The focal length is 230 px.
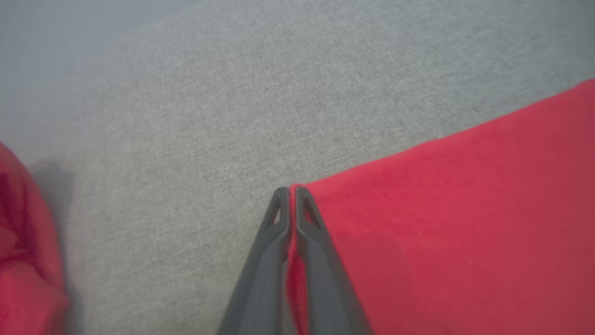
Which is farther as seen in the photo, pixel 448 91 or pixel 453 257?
pixel 448 91

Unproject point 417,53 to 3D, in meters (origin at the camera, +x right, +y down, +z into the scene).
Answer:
(0.071, -0.064, 0.134)

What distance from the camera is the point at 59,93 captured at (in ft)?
0.581

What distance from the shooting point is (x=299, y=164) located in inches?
4.61

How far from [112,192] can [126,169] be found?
0.015 metres

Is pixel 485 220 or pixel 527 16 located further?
pixel 527 16

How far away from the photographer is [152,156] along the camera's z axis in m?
0.134

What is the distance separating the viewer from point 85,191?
13.1cm

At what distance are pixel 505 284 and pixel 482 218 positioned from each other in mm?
24

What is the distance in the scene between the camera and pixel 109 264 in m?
0.111

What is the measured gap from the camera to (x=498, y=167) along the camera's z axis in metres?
0.097

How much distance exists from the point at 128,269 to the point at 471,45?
221 mm

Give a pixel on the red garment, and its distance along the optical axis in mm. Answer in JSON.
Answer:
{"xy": [441, 210], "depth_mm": 93}

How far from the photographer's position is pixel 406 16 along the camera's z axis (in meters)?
0.149

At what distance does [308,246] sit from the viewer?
72 millimetres

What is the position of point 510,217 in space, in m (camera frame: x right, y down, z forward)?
(0.085, 0.022, 0.088)

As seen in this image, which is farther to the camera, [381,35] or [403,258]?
[381,35]

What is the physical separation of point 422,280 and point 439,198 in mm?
33
